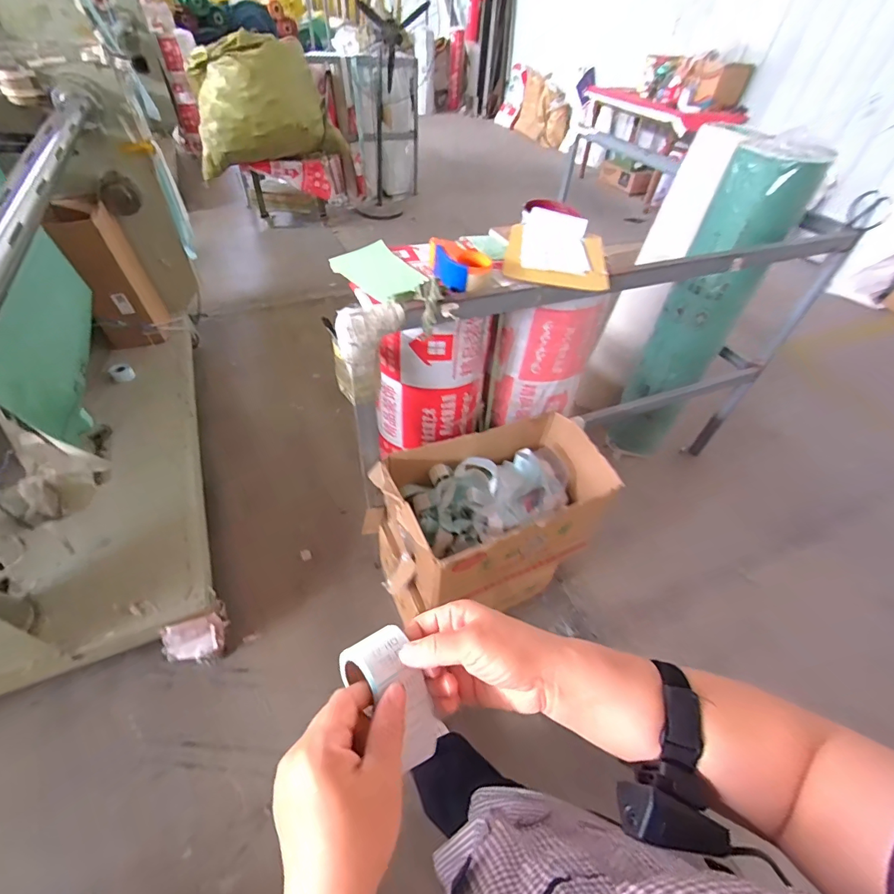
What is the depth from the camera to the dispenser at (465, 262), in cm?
90.5
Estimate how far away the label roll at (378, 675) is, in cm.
33.1
